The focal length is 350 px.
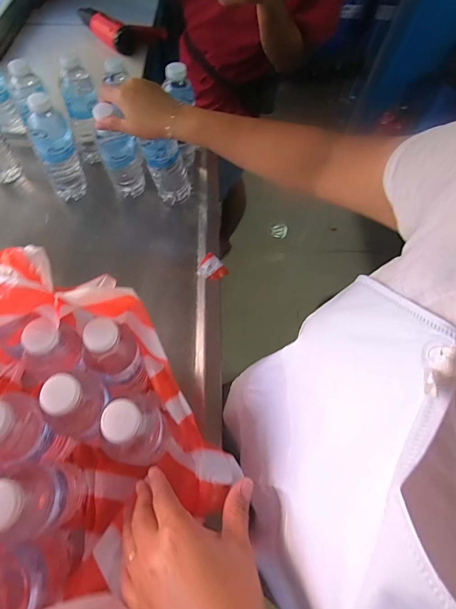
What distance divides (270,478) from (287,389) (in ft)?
0.264

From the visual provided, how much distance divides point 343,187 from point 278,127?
0.110 metres

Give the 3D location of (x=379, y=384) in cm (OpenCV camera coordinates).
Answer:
(9.9, 4.8, 26.0)

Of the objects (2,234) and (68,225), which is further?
(2,234)

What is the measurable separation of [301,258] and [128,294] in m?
1.672

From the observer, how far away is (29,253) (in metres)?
0.316

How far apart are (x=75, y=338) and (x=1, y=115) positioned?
0.607 metres

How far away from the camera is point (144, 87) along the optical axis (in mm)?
414

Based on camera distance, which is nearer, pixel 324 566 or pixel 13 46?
pixel 324 566

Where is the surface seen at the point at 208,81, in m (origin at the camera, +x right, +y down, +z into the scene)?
(-0.049, -0.557, 0.782)

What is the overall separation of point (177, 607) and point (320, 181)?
0.410 meters

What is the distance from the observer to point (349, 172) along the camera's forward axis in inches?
15.98

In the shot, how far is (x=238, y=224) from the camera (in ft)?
5.452

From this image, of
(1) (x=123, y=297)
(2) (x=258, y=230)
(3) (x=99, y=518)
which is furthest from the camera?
(2) (x=258, y=230)

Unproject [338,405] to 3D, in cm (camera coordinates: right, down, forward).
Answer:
(7.7, 6.8, 28.2)

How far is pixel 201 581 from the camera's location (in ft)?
0.837

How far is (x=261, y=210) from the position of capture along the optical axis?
165.5cm

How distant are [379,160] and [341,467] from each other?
0.304m

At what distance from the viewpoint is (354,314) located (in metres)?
0.293

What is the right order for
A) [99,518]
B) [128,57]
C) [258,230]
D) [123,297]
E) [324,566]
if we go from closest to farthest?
[324,566]
[123,297]
[99,518]
[128,57]
[258,230]

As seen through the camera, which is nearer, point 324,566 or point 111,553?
point 324,566

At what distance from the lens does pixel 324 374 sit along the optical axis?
0.300 m

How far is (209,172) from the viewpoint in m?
0.695
